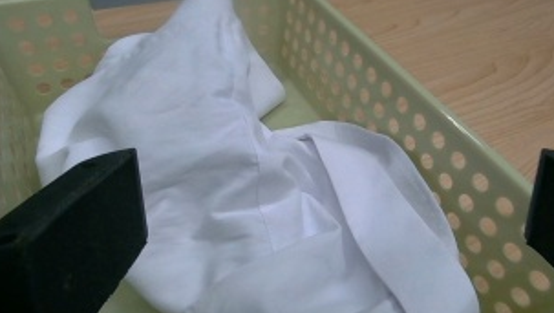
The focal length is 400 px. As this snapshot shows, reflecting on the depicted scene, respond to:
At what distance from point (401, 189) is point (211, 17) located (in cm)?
14.6

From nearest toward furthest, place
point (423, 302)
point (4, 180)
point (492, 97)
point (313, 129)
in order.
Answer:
point (423, 302) < point (4, 180) < point (313, 129) < point (492, 97)

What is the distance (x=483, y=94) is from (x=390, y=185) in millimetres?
195

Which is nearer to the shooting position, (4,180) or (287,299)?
(287,299)

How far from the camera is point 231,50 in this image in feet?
0.724

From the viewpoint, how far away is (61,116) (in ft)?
0.758

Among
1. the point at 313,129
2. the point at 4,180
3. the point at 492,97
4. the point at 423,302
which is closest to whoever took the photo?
the point at 423,302

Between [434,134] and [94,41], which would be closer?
[434,134]

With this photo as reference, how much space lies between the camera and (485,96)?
1.128ft

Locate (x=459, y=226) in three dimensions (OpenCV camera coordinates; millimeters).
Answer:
(94, 36, 202)

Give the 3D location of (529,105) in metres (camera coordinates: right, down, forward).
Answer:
(0.225, -0.046, 0.340)

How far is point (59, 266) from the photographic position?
0.212ft

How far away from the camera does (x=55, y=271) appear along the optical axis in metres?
0.064

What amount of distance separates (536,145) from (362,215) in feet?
0.644

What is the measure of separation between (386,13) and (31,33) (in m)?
0.343

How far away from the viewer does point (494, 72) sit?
0.371 metres

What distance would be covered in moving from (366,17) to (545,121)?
0.207 m

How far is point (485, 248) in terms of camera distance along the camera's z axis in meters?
0.191

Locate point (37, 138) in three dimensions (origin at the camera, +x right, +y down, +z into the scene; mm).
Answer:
(-163, -13, 277)

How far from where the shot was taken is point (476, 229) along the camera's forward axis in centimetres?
19.2

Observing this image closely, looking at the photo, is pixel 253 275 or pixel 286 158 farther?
pixel 286 158

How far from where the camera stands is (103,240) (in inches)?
3.00

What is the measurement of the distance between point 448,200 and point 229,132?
11.8 centimetres
